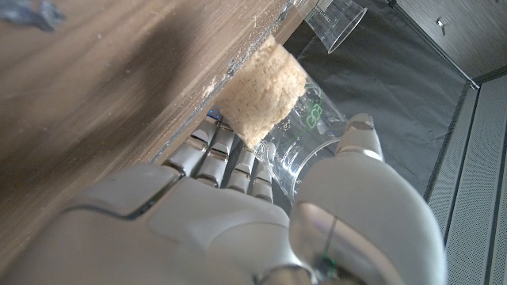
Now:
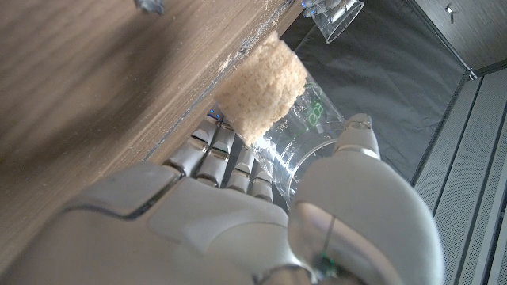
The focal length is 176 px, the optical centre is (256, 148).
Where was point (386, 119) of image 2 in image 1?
[391, 133]
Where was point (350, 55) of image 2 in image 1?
[348, 70]
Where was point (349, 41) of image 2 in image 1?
[346, 56]
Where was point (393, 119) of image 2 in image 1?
[397, 134]
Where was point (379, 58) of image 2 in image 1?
[377, 72]
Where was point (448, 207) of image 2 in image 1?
[462, 222]
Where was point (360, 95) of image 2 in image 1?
[360, 110]
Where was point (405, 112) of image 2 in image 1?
[409, 126]
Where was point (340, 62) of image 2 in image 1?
[337, 78]
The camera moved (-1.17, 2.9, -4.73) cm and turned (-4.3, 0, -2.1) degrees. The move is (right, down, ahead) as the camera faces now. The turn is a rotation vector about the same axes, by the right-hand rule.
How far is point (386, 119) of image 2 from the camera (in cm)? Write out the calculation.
Same point in image 1: (391, 133)
Lens distortion: small
With the camera's turn undone = (391, 133) rotated by (4.3, 0, 2.1) degrees = (393, 125)
Parallax in x = 393 − 386 = 7 px, too small to triangulate
Estimated depth ≈ 77.4 cm
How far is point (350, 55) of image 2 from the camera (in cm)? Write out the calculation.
Same point in image 1: (348, 70)
Lens distortion: small, but non-square pixels can throw off triangulation
Estimated depth ≈ 74.6 cm
